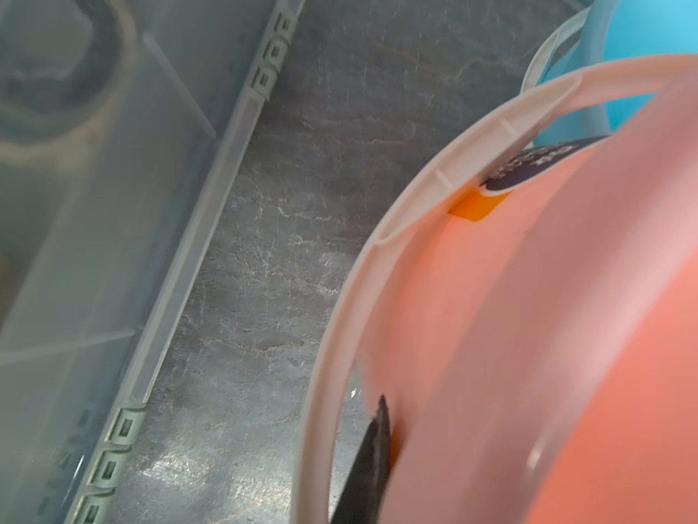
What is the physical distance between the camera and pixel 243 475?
34.4 cm

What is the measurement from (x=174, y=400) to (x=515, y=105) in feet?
1.105

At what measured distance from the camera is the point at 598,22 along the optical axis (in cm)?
21.5

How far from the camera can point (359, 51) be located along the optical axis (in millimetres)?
380

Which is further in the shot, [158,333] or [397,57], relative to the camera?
[397,57]

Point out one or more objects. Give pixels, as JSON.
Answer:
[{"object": "dark label", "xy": [543, 168]}]

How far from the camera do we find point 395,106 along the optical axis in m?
0.383

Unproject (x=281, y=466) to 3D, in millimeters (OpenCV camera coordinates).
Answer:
(-54, 165, 348)

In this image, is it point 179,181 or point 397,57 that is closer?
point 179,181

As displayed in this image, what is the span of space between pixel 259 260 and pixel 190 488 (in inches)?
7.05

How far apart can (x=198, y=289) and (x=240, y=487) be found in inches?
6.27

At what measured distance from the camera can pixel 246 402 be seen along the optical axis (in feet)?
1.141

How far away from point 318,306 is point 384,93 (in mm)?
213

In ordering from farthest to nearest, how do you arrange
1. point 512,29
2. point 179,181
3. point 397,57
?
1. point 512,29
2. point 397,57
3. point 179,181

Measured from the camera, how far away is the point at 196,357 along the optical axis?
344 mm

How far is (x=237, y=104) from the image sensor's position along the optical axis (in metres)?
0.248

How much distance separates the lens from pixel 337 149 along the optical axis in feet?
1.215

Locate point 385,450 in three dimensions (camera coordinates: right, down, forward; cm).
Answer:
(0.9, 3.9, 8.5)
